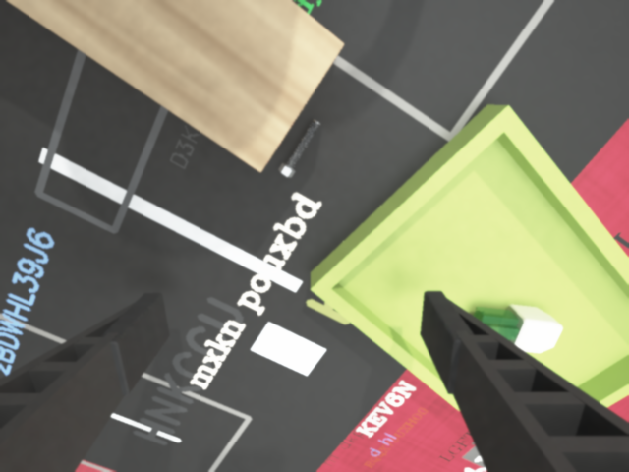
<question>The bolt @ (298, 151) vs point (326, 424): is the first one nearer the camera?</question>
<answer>yes</answer>
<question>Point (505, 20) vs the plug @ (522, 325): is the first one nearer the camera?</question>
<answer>yes</answer>
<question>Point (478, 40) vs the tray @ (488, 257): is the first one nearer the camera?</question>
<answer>yes</answer>
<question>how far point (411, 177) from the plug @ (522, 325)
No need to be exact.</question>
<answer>about 7cm</answer>
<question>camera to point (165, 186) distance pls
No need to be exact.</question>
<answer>about 13cm</answer>
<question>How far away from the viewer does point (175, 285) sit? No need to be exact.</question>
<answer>about 14cm</answer>
